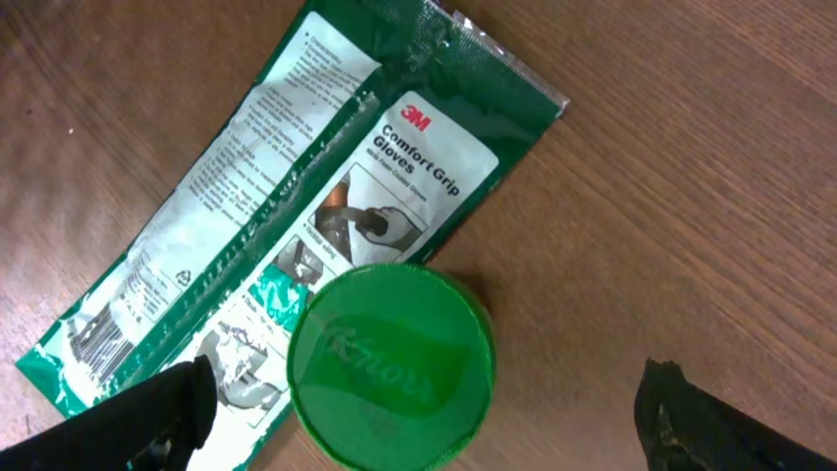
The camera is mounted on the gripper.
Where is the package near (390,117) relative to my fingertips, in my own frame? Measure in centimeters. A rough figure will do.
left by 1 centimetre, then up by 4 centimetres, then forward by 15 centimetres

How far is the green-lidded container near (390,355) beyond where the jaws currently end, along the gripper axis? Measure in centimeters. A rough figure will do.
about 3 centimetres

